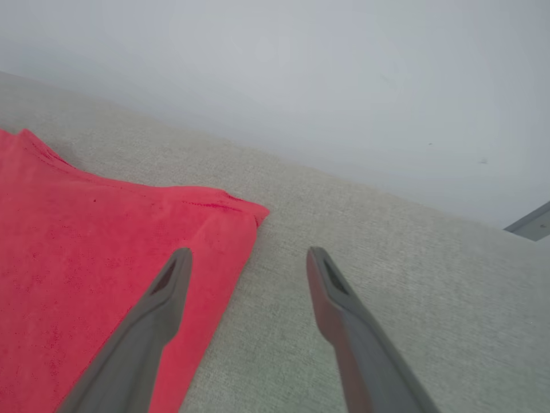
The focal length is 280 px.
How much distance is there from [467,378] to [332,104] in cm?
30.7

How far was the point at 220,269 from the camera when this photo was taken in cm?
21.0

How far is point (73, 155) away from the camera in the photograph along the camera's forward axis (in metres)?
0.264

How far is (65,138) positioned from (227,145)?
17.5cm

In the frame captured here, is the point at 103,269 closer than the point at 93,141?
Yes

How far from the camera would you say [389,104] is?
360 mm

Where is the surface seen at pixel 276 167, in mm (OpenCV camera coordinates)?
(1, -38, 284)

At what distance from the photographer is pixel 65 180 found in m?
0.242

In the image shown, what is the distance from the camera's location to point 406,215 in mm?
271

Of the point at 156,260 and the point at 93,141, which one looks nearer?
the point at 156,260

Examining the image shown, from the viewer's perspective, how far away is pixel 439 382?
0.196 meters

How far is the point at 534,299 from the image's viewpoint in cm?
24.4

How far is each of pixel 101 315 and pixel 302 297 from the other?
143mm

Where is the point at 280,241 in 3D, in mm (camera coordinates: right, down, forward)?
(4, 29, 236)

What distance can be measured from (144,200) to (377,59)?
11.22 inches

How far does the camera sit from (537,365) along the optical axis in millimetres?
214

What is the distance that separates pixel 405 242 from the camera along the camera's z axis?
0.254 metres

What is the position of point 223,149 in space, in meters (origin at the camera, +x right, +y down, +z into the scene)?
(-0.054, -0.060, 0.292)

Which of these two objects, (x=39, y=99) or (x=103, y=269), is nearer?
(x=103, y=269)

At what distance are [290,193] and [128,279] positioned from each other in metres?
0.155

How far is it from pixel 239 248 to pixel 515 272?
0.765 ft
